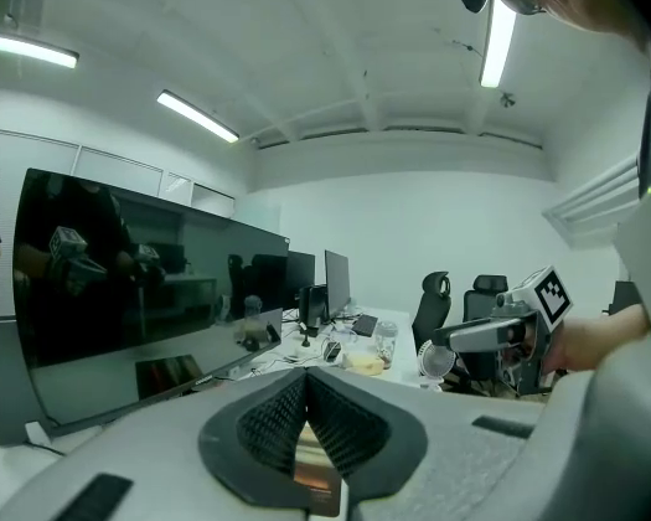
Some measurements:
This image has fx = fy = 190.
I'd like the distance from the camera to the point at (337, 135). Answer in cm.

Roughly 302.7 centimeters.

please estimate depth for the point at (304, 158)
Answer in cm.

Somewhere near 322.2 centimeters.

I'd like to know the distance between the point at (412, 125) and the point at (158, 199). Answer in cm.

Around 356.4 centimeters.

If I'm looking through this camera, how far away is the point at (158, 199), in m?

0.226 meters, roughly.

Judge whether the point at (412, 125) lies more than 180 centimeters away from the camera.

Yep

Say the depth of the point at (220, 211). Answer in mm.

I'd estimate 3015 millimeters.

